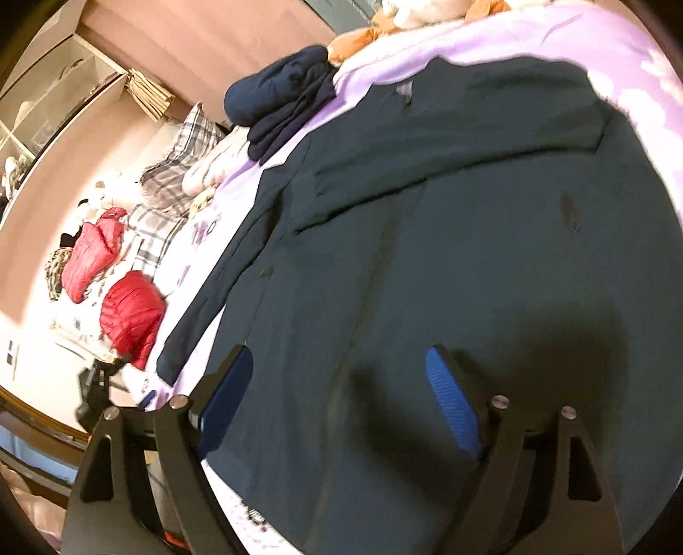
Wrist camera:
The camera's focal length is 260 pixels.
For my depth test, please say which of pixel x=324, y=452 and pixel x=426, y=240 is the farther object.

pixel x=426, y=240

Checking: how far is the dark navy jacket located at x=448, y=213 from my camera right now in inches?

7.7 inches

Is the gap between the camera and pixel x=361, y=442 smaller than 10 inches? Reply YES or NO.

YES

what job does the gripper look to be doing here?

It seems to be folding or arranging a garment laid out flat.

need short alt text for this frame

Wrist-camera view of a two-fingered gripper over a dark garment spread on a purple and white floral cover.

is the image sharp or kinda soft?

It's a bit soft and smeary, with little fine fabric detail.

